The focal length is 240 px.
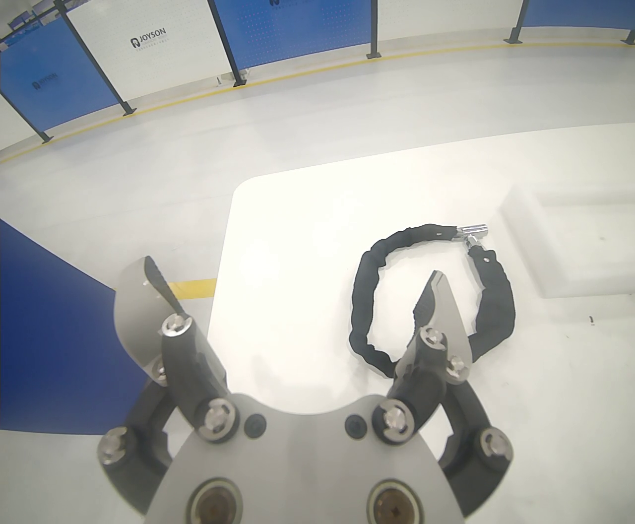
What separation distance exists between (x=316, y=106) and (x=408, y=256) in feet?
6.74

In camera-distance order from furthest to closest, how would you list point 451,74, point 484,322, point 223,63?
point 223,63 → point 451,74 → point 484,322

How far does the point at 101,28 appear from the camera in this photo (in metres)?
1.92

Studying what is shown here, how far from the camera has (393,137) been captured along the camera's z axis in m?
1.57

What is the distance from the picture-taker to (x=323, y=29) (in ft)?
7.19

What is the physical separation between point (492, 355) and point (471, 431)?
242 millimetres

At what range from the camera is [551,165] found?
39.4cm

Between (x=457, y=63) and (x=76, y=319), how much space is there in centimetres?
313.0

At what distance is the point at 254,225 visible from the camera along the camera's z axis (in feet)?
1.43

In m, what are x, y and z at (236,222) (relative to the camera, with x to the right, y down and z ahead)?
(-0.136, -0.076, 0.450)

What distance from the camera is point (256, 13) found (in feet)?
6.68

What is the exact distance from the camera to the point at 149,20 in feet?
6.34

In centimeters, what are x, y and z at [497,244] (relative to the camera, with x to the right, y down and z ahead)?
(27.1, -2.4, 32.8)

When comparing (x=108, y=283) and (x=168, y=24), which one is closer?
(x=108, y=283)

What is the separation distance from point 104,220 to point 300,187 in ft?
6.00

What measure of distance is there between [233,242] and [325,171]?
0.758ft

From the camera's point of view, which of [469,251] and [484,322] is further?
[469,251]

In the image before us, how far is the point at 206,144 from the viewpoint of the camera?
1903mm

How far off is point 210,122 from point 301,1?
1392mm

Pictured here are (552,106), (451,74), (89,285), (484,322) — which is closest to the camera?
(484,322)

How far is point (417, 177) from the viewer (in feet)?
1.40

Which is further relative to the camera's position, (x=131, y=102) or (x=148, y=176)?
(x=131, y=102)

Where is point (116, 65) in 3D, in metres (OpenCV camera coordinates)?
(-1.938, -1.988, 2.186)
